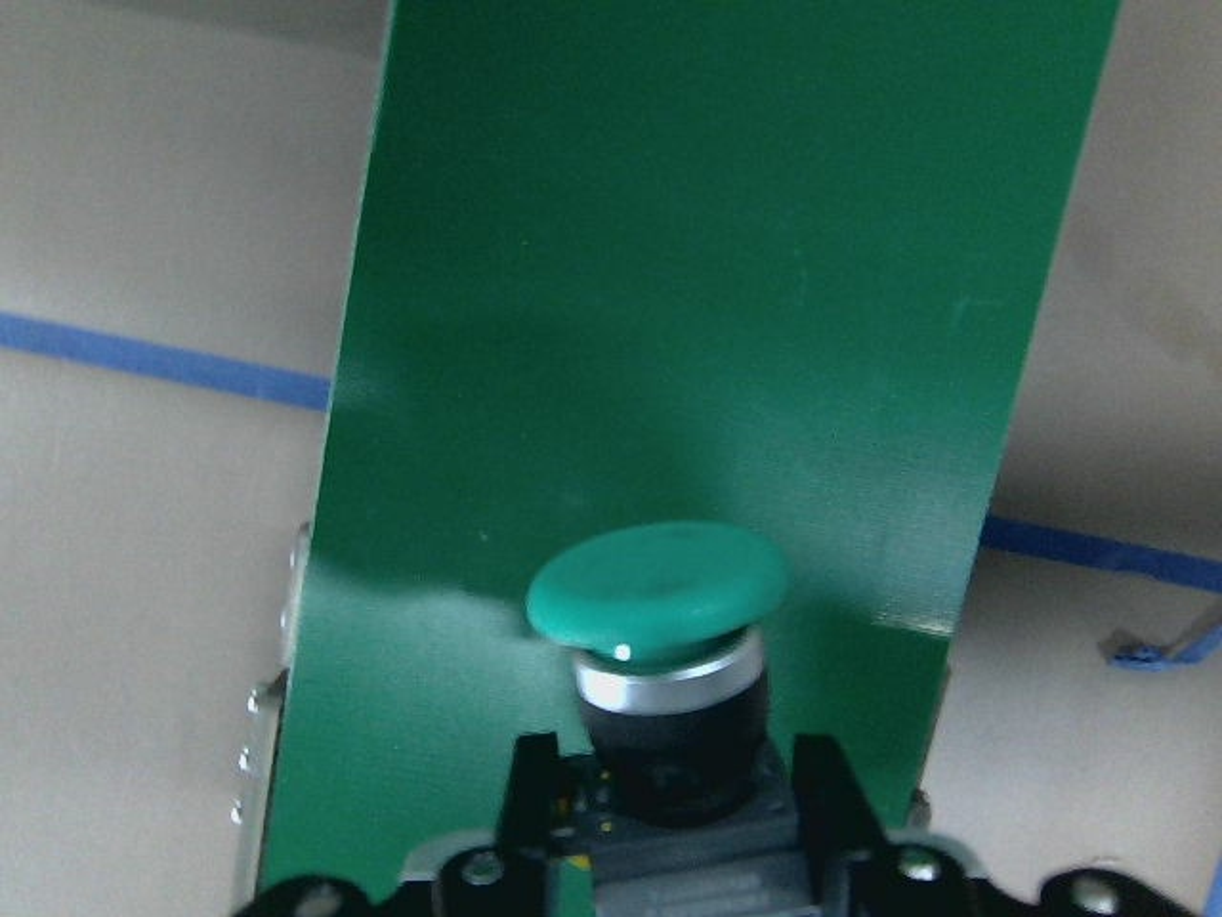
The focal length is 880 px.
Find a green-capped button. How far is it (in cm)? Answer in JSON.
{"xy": [646, 593], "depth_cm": 14.4}
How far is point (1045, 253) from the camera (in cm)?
18.3
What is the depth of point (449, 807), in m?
0.196
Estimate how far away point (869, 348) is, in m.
0.183
